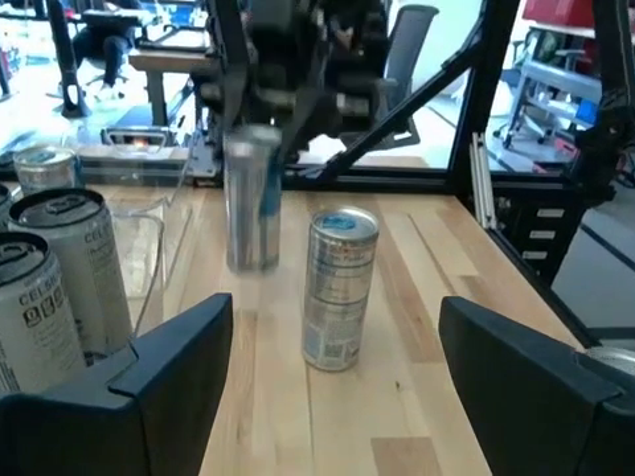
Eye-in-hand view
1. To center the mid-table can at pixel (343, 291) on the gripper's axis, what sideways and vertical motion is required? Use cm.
right 2.3; down 9.4
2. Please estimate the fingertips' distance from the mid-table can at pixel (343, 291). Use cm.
22.5
